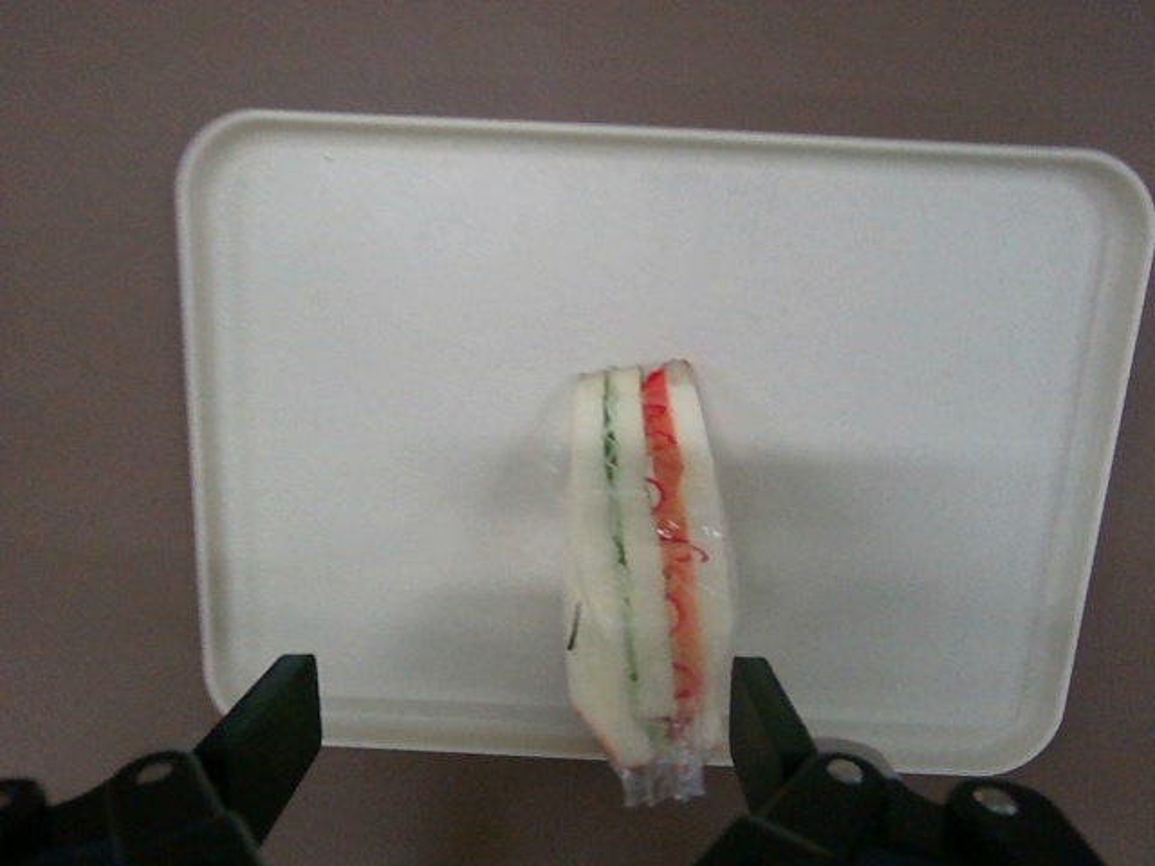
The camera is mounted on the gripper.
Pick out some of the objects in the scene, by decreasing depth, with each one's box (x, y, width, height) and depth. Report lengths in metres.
white plastic tray: [177, 112, 976, 660], 0.283 m
wrapped sandwich: [565, 361, 168, 444], 0.238 m

